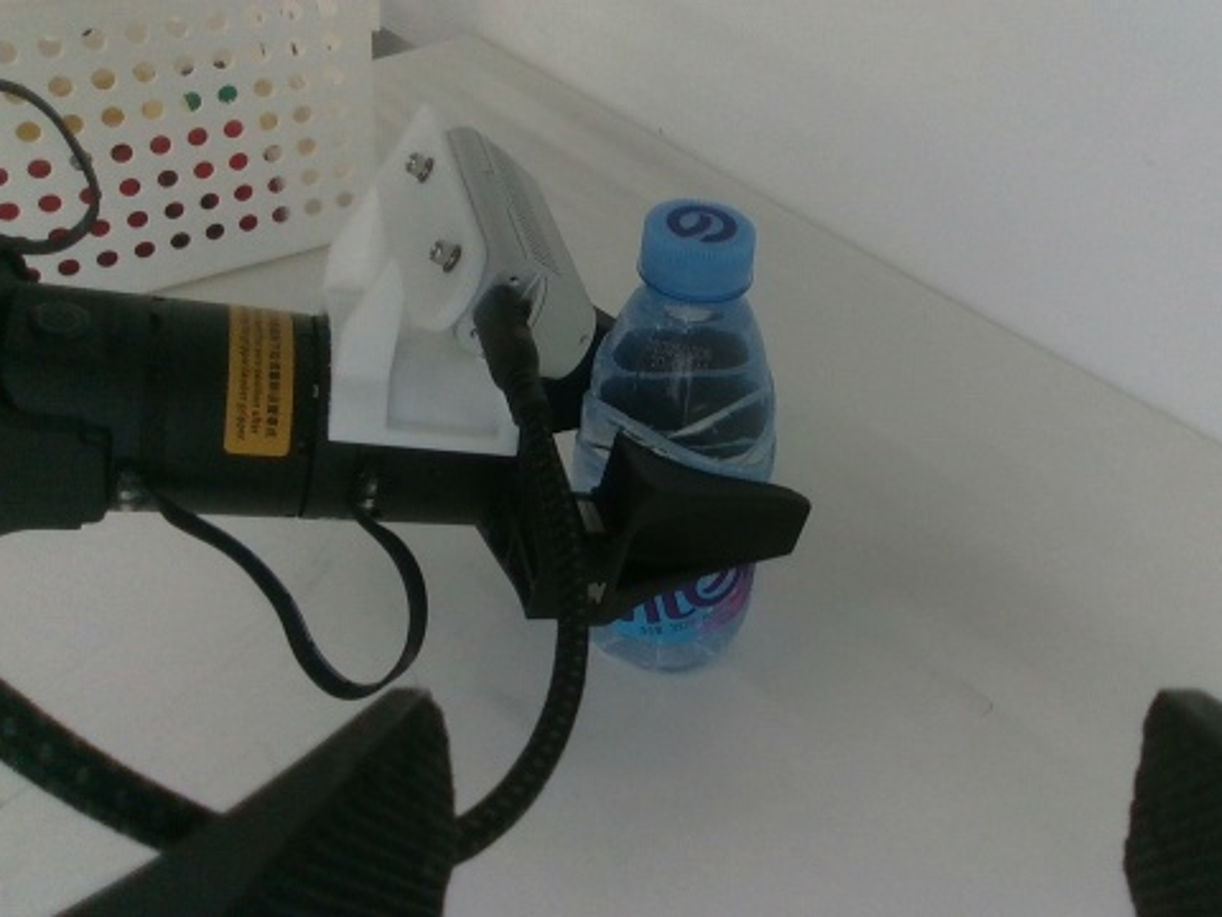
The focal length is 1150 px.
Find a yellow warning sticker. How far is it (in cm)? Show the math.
Position in the image: (260, 329)
Edge pixels: (257, 454), (263, 311)
Apparent size = sqrt((263 - 257)**2 + (454 - 311)**2) = 143 px
Physical size ~ 3.7 cm
Distance from the camera = focal length * physical size / apparent size = 1150 * 3.7 / 143 = 29.8 cm
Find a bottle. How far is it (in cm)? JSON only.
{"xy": [678, 396], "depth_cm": 32.1}
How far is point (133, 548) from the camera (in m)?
0.418
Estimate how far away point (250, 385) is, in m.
0.282
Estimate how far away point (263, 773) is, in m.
0.358
